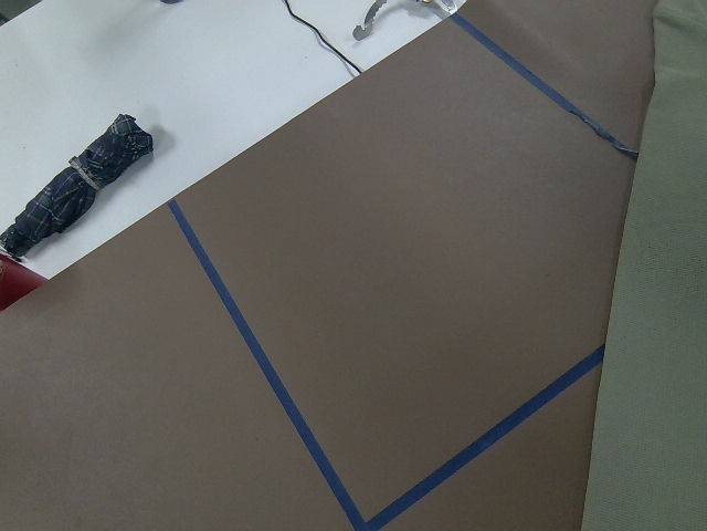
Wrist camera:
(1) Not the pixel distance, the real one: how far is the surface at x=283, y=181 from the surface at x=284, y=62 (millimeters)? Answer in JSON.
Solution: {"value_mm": 307}
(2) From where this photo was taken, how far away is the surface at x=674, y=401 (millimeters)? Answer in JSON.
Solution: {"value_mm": 404}
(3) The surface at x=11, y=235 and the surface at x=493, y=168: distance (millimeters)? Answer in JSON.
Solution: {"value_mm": 630}
